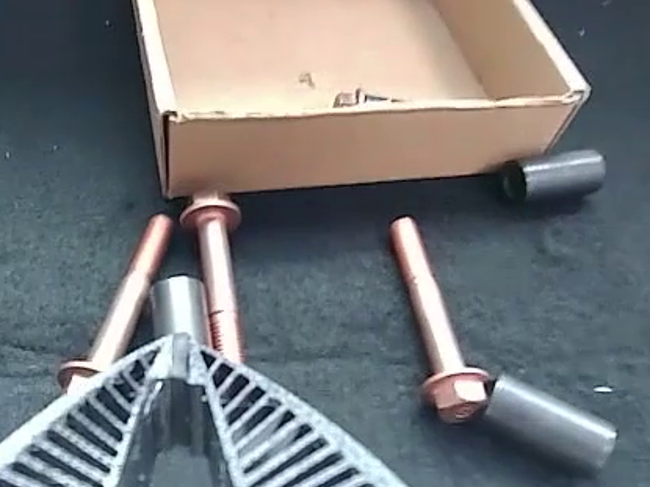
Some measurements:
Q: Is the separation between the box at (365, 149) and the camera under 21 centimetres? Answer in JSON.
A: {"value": false}
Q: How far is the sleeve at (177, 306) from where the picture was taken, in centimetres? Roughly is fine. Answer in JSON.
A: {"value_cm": 25}
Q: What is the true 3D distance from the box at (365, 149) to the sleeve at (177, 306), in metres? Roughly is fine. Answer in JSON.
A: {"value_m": 0.11}
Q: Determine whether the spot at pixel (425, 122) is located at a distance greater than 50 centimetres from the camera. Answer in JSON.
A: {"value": false}
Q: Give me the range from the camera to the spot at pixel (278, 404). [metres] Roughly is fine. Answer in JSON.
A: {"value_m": 0.11}
